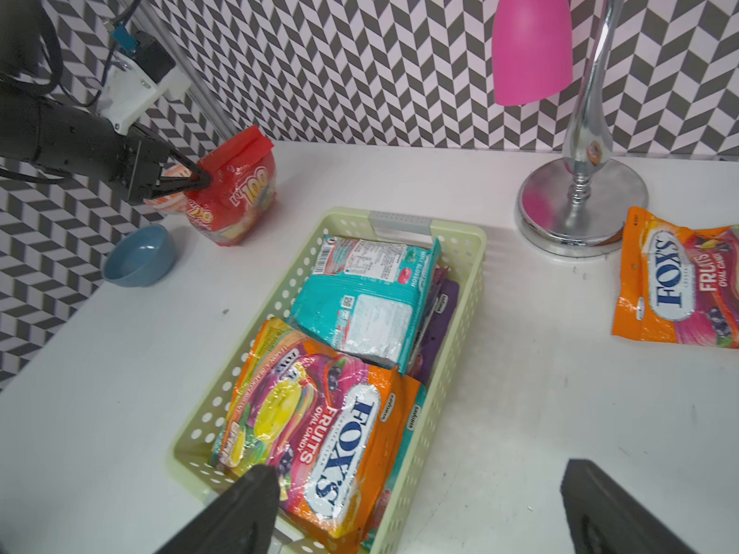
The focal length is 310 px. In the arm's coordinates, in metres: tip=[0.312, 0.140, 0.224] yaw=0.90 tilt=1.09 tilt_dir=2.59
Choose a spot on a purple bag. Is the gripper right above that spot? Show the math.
Purple bag: pixel (444, 311)
Where the gripper would land: (465, 508)
Gap right in the picture ≈ -0.003 m
Gap up in the picture ≈ 0.179 m
Picture right, in the arm's axes = (cos(yaw), sin(yaw)) = (cos(0.90), sin(0.90)) = (0.622, 0.783)
Picture up, in the arm's axes = (-sin(yaw), cos(yaw)) = (-0.783, 0.622)
Move = gap right · picture right + gap up · picture up = -0.003 · (0.622, 0.783) + 0.179 · (-0.783, 0.622) = (-0.142, 0.109) m
Target = tip + move = (0.312, 0.140) + (-0.142, 0.109) = (0.170, 0.249) m
Distance to move = √((-0.142)² + 0.109²) = 0.179 m
Lined up (within 0.02 m)? 0.179 ≥ 0.02, so no
